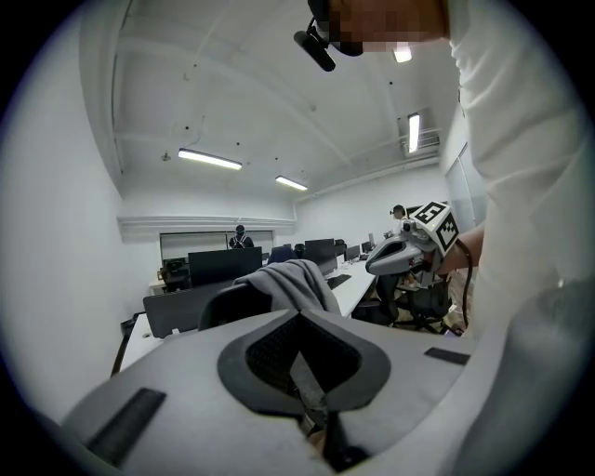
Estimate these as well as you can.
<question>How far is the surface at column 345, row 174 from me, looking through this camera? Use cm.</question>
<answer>463.1 centimeters</answer>
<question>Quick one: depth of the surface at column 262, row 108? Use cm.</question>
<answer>204.5 centimeters</answer>
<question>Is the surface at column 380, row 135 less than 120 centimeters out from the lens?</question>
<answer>nope</answer>
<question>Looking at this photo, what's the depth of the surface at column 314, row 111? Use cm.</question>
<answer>226.1 centimeters</answer>
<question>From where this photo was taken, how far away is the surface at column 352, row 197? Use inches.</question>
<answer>180.8 inches</answer>
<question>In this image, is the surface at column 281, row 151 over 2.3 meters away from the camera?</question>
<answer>yep</answer>
